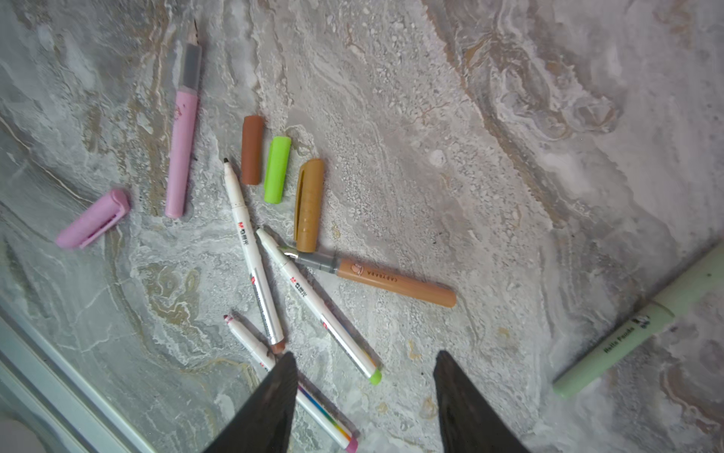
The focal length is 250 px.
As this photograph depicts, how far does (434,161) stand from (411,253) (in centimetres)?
6.0

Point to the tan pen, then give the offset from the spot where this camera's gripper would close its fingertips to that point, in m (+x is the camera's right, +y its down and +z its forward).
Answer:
(391,282), offset (0.019, -0.013, 0.073)

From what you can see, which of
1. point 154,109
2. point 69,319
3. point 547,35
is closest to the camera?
point 547,35

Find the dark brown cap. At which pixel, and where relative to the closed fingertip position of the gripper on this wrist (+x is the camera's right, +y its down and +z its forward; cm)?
[251, 150], offset (-7.4, -9.5, 7.3)

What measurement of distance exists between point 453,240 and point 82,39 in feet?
0.964

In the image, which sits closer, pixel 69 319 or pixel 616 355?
pixel 616 355

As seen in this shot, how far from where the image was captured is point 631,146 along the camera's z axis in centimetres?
15.7

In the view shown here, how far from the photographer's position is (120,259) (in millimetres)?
194

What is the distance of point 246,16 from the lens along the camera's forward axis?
16.9cm

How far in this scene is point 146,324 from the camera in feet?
0.649

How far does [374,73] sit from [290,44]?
0.059 metres

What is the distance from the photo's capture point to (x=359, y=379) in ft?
0.615

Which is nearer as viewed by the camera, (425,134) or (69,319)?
(425,134)

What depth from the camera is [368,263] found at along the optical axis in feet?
0.586

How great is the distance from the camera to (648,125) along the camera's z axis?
15.5cm

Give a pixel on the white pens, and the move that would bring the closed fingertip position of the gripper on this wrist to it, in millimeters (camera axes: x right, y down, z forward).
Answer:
(255, 255), offset (-75, -29, 81)

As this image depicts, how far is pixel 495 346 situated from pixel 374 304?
88 millimetres

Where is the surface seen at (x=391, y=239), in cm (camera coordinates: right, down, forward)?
(2.1, 1.1, 17.5)

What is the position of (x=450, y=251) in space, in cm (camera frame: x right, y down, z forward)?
(6.0, 1.9, 17.3)

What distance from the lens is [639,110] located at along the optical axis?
155 mm
